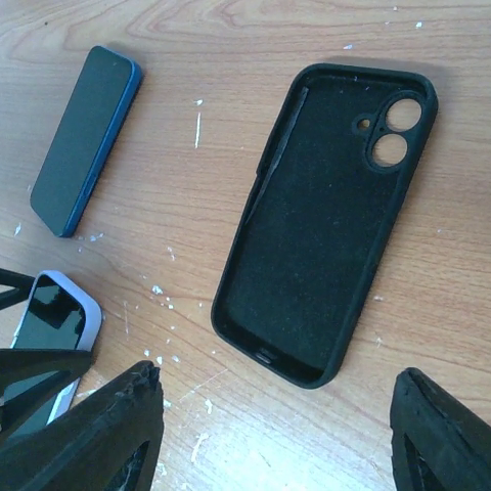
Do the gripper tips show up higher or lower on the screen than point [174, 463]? Higher.
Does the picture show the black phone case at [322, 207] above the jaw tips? Yes.
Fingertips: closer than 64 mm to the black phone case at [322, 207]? No.
